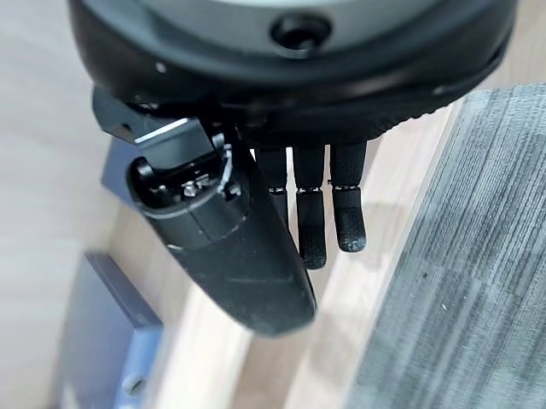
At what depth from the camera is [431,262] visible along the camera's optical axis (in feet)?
1.72

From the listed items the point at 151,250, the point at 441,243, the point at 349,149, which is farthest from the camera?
the point at 441,243

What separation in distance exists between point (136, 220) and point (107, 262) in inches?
3.99

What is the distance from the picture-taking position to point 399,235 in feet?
1.64

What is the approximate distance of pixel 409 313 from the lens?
53.6 cm

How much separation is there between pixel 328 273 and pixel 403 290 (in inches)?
6.27

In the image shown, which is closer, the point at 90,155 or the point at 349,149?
the point at 349,149

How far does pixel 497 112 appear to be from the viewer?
487 millimetres

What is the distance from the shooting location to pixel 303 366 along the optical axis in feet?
1.90

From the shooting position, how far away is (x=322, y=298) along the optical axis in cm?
56.8

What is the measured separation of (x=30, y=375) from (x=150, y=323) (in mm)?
317

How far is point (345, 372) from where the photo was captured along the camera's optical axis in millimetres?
528

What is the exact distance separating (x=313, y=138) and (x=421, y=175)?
0.47m

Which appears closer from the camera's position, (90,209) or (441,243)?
(90,209)

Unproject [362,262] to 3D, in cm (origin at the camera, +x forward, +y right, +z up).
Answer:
(53.0, 18.5, -10.2)

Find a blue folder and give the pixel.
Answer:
[102, 342]

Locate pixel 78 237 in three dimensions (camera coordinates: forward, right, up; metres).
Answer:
(0.419, -0.317, -0.039)

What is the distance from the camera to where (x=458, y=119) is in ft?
1.71
